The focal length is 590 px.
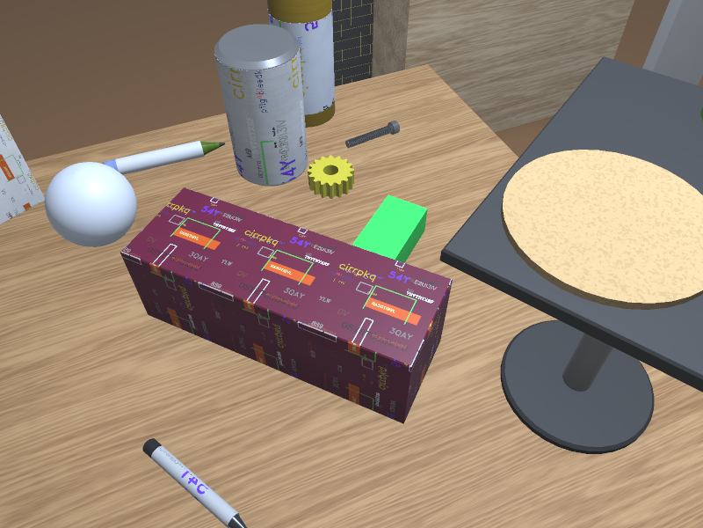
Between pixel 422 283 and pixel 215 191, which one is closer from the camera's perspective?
pixel 422 283

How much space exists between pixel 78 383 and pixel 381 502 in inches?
8.56

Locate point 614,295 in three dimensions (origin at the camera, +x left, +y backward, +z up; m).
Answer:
(-0.099, -0.220, -0.012)

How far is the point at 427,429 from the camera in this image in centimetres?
37.4

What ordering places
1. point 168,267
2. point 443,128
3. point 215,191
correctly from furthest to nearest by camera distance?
point 443,128 → point 215,191 → point 168,267

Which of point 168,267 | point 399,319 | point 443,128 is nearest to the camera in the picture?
point 399,319

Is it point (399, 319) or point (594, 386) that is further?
point (594, 386)

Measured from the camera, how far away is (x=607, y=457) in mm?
362

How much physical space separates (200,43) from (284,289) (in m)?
1.87

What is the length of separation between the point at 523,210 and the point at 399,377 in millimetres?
132

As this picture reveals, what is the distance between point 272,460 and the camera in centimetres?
36.1

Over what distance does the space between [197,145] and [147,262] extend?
7.90 inches

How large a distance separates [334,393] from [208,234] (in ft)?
0.44

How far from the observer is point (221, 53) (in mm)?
446

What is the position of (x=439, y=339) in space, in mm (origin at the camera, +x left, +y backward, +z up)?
(-62, -409, -52)

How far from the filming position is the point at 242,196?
1.703ft

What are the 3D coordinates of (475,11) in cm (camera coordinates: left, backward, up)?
(-28.5, -134.3, 57.7)

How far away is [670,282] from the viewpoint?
0.22 m

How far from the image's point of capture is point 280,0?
494 mm

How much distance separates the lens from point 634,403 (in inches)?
14.83

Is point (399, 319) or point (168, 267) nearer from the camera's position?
point (399, 319)

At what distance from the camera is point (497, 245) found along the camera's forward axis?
0.24m

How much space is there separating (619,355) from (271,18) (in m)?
0.39
